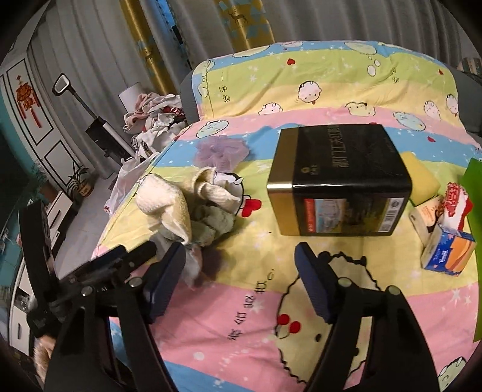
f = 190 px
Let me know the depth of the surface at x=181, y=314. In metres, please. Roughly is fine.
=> I'd say 0.19 metres.
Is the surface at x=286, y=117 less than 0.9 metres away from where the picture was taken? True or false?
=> true
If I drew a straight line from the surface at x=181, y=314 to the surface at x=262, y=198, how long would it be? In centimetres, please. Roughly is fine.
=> Close to 21 centimetres.
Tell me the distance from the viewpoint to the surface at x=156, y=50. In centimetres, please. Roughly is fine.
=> Its depth is about 74 centimetres.
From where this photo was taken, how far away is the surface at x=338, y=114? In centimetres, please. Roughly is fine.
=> Looks like 39 centimetres.
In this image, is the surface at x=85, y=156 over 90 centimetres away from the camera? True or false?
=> true
